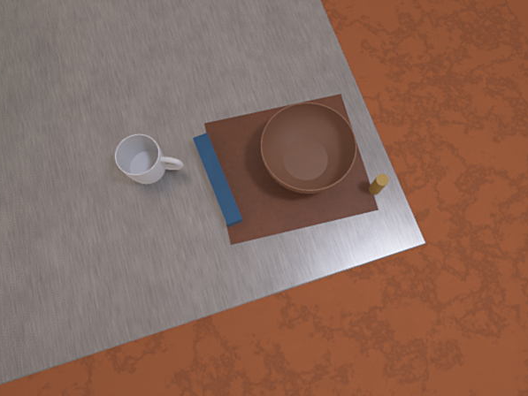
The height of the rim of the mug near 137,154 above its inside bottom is 6.0 centimeters.
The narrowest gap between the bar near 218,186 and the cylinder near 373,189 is 24.8 centimeters.
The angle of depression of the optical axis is 73 degrees.
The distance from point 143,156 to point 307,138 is 32.2 centimeters.
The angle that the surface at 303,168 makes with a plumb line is 90 degrees.
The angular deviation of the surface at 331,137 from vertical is 49 degrees.
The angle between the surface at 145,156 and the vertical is 89 degrees.
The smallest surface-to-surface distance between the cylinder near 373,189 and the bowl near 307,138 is 4.8 centimeters.
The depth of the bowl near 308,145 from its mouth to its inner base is 6.3 centimeters.
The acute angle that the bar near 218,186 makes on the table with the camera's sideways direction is 68 degrees.
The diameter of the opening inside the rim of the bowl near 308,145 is 16.7 centimeters.
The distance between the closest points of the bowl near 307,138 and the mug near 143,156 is 14.8 centimeters.
